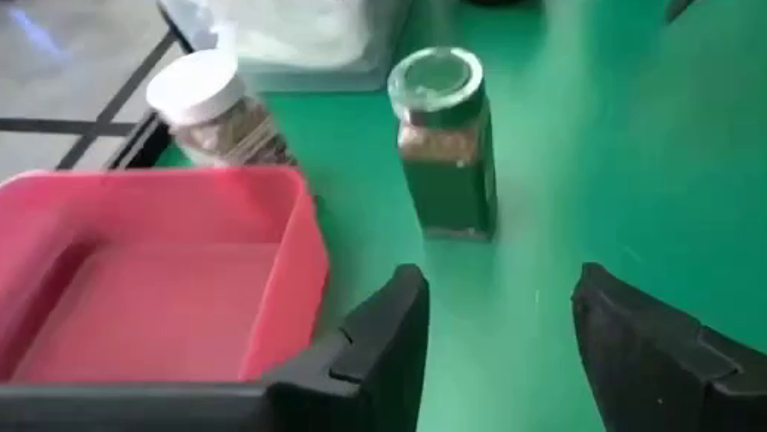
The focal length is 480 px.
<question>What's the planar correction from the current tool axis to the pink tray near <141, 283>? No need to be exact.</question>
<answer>Left 21 centimetres; down 9 centimetres.</answer>
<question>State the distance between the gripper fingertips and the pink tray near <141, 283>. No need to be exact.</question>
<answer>Around 28 centimetres.</answer>
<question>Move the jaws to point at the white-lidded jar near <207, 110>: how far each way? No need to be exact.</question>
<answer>Left 13 centimetres; up 2 centimetres.</answer>
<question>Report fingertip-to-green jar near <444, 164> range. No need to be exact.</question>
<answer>Around 13 centimetres.</answer>
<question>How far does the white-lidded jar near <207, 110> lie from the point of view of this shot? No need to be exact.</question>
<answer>Around 23 centimetres.</answer>
